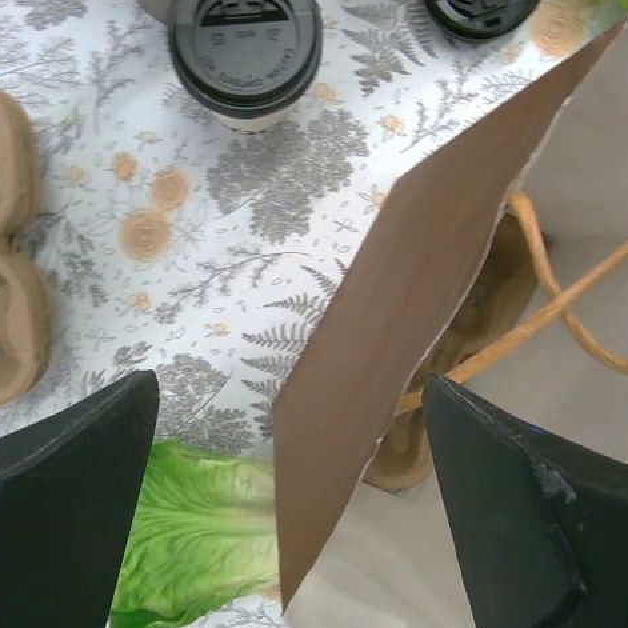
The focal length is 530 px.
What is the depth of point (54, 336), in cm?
41.4
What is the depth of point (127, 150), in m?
0.404
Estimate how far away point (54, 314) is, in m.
0.412
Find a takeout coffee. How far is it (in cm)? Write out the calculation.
Position in the image: (247, 51)
Edges: (174, 64), (318, 64)
Size in the image = 318 − 174 = 144 px
Physical size ≈ 8.2 cm
Depth = focal length × physical size ÷ size in the image = 530 × 8.2 ÷ 144 = 30.2 cm
